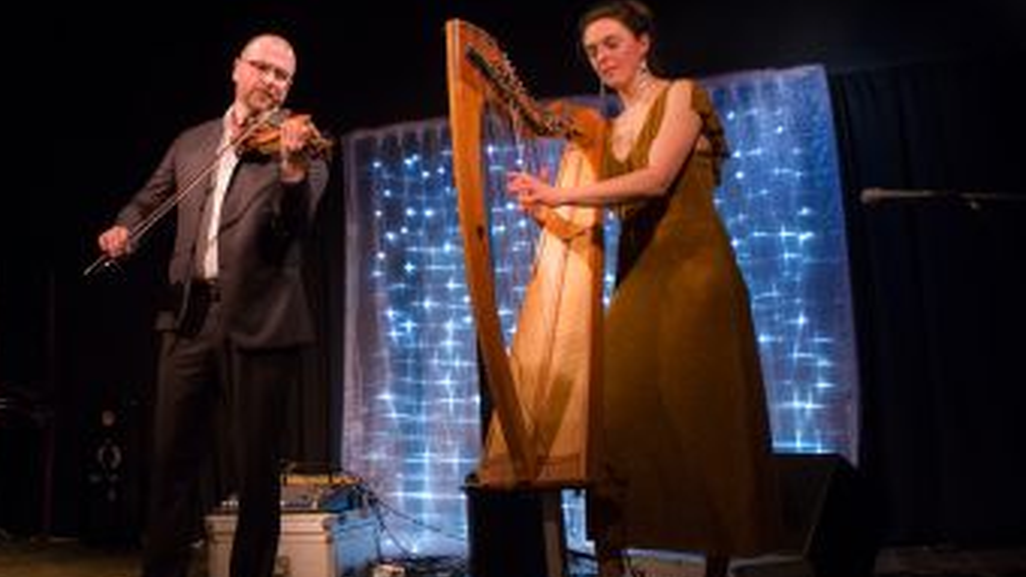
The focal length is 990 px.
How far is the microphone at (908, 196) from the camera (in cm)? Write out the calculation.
Edges: (858, 196), (947, 196)
Real span across the view ≈ 27.7 cm
Apparent span = 947 - 858 = 89 px
Distance from the camera = focal length · real span / apparent span = 990 · 27.7 / 89 = 308.1 cm
